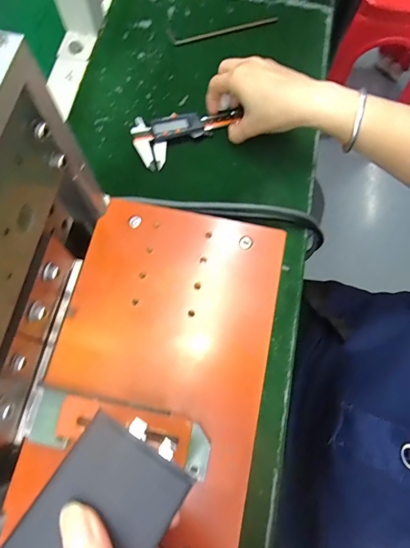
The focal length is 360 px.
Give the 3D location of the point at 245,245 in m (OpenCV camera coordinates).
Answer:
(0.030, -0.021, 0.269)

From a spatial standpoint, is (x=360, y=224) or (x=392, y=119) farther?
(x=360, y=224)

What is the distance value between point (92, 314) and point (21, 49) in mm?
157

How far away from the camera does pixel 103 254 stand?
26.6 cm

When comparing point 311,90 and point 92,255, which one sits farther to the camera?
point 311,90

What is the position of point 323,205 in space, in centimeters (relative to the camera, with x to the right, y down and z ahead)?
(37.0, -21.3, 114.1)

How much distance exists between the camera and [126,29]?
47.9 centimetres

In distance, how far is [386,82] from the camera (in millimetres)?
1439

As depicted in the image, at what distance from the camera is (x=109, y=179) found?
0.412 m

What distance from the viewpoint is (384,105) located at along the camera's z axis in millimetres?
345

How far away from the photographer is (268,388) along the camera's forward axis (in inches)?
13.72

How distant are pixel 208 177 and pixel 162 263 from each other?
18.5 cm

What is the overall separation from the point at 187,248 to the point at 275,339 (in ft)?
0.483

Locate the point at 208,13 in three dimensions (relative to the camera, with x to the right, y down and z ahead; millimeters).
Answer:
(5, -349, 491)

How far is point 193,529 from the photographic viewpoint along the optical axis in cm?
21.7

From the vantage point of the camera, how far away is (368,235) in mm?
1146

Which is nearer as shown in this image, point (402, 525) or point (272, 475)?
point (402, 525)

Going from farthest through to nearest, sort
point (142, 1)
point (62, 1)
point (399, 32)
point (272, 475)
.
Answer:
point (399, 32), point (142, 1), point (62, 1), point (272, 475)

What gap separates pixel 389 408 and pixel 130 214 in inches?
8.38

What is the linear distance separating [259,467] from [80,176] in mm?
283

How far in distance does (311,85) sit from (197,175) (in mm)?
146

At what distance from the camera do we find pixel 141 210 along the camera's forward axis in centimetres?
27.7

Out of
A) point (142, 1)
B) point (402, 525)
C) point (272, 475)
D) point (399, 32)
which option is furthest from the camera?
point (399, 32)
